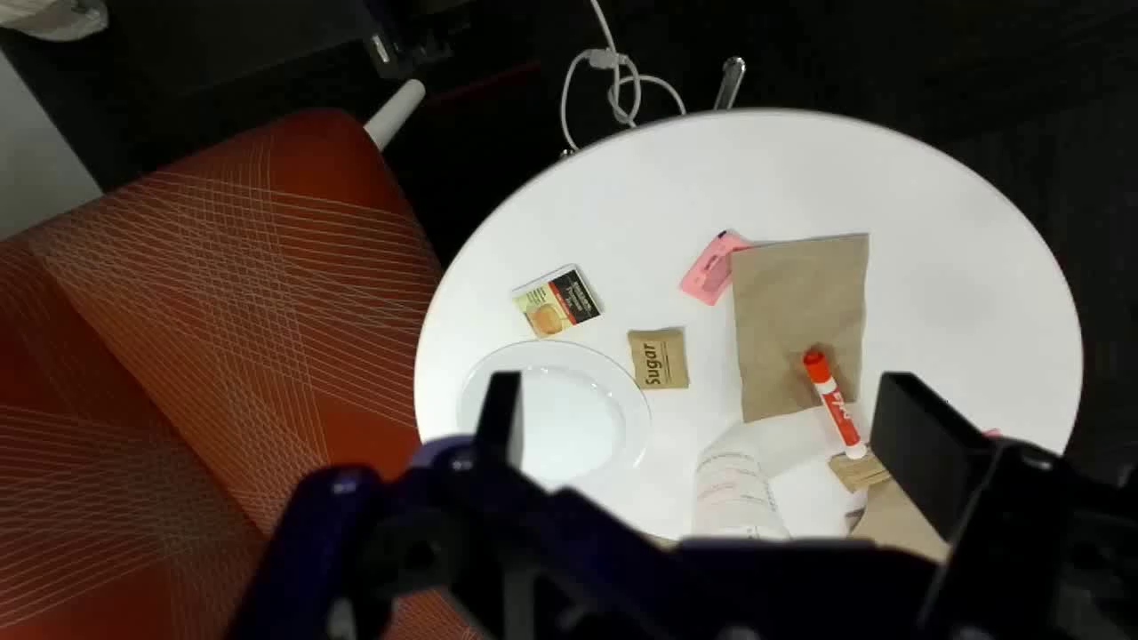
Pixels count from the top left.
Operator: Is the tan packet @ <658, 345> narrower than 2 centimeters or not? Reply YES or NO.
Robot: NO
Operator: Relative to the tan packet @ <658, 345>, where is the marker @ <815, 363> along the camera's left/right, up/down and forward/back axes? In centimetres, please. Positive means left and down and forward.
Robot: -13.0, 1.4, -2.2
